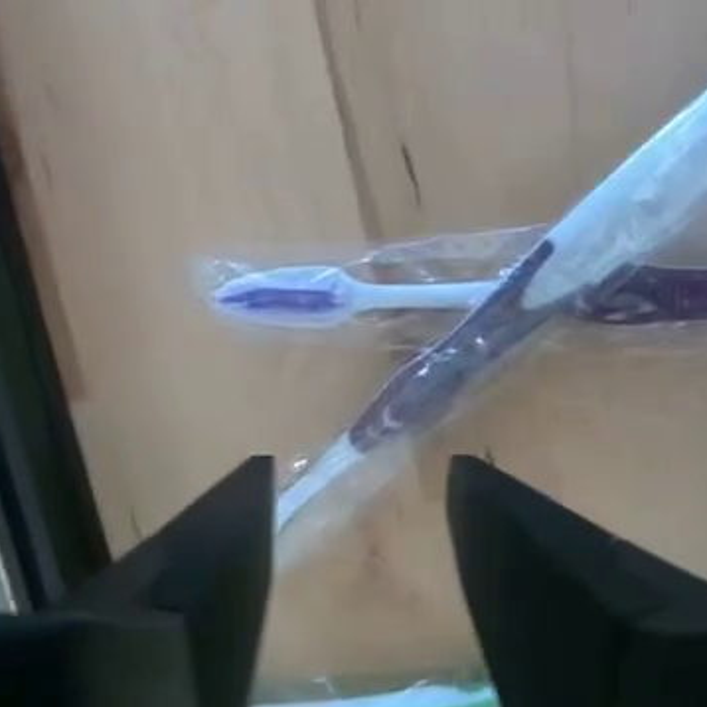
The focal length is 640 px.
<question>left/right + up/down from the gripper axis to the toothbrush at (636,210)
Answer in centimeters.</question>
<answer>Move 4.7 centimeters to the right and 4.2 centimeters up.</answer>
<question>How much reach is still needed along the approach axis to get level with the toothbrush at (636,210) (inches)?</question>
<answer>About 0.7 inches.</answer>
